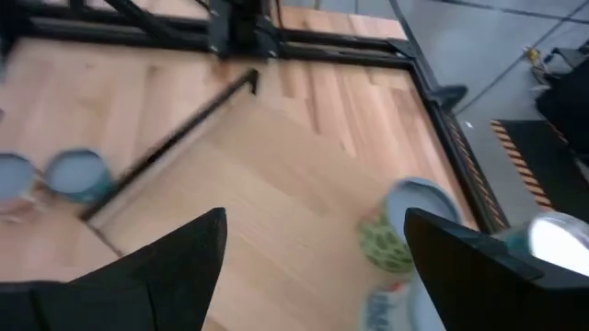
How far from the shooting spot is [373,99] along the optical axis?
589 mm

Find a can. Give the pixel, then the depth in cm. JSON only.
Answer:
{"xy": [383, 244], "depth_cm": 23.1}

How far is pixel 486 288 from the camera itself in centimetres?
6.9

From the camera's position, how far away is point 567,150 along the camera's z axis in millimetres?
2003

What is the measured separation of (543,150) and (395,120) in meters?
2.02

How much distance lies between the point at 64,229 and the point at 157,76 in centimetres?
27.5

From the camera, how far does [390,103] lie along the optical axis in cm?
59.6

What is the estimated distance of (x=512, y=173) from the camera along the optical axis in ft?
5.84

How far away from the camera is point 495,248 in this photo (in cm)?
7.2

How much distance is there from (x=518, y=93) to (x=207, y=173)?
109.26 inches

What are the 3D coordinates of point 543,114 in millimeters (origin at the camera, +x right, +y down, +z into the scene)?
(1837, -386, 2152)

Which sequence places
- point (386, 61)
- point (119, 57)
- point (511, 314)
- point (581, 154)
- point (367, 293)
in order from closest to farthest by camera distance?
point (511, 314)
point (367, 293)
point (119, 57)
point (386, 61)
point (581, 154)

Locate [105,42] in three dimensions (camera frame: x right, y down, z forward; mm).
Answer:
(-324, -216, 512)

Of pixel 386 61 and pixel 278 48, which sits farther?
pixel 386 61

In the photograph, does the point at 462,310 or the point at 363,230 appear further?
the point at 363,230

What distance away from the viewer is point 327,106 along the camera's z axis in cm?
55.3

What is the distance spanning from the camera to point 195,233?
0.264 feet

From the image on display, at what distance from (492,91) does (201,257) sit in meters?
2.70
